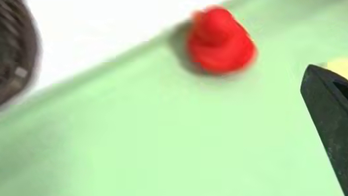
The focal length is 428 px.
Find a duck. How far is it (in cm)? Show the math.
Pixel: (219, 41)
Edges: (204, 10), (231, 72)
Span in the image = sqrt((231 - 204)^2 + (72 - 10)^2) = 68 px
True span ≈ 5.0 cm
Depth = focal length * true span / span in the image = 428 * 5.0 / 68 = 31.5 cm
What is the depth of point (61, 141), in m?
0.299
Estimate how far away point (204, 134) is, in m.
0.305
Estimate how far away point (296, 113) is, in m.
0.312
